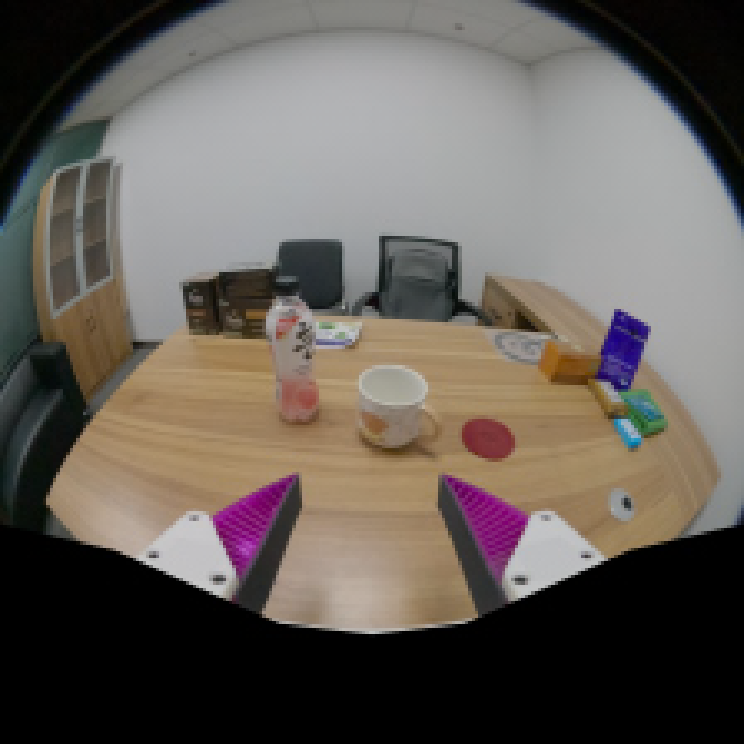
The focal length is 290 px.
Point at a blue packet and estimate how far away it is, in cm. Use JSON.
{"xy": [619, 370], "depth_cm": 52.4}
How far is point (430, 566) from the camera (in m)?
0.248
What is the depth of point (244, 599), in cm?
6.0
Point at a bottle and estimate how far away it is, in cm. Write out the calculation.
Pixel: (290, 323)
Endpoints: (274, 349), (314, 347)
Apparent size = √((314 - 274)² + (349 - 347)²) = 40 px
True size ≈ 5.1 cm
Distance from the camera = focal length · true size / apparent size = 290 · 5.1 / 40 = 37.0 cm
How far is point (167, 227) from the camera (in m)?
1.492
